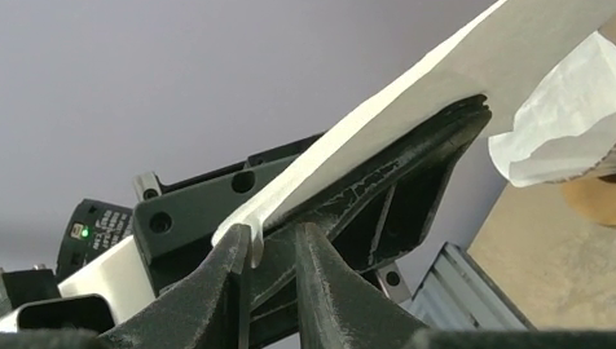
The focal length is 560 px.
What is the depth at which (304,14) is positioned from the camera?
628mm

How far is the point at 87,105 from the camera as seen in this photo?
0.619m

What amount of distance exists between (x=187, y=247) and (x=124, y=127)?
47.9 cm

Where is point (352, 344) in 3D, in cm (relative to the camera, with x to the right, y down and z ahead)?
(0.6, 2.1, 7.1)

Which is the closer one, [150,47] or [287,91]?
[150,47]

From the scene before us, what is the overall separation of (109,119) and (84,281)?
0.461 m

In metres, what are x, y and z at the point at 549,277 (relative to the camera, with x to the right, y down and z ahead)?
(0.256, 0.110, 0.610)

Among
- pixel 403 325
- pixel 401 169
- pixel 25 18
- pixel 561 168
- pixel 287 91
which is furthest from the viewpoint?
pixel 287 91

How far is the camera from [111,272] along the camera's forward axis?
20.5 centimetres

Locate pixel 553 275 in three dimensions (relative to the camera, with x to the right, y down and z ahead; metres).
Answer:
(0.258, 0.107, 0.607)

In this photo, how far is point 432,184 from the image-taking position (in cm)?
19.8

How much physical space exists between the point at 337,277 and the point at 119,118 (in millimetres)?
580

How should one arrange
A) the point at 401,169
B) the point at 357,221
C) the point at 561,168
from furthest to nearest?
the point at 561,168
the point at 357,221
the point at 401,169

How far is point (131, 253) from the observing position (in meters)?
0.208

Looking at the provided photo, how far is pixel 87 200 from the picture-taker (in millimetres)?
285

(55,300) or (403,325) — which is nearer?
(403,325)

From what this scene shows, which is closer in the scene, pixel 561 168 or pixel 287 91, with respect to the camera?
pixel 561 168

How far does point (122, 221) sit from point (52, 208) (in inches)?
17.05

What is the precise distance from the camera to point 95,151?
64.2 cm

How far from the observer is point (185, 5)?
1.964 feet

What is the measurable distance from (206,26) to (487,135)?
48.2 centimetres

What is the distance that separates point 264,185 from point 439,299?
61.6 cm

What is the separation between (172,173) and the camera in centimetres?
67.1
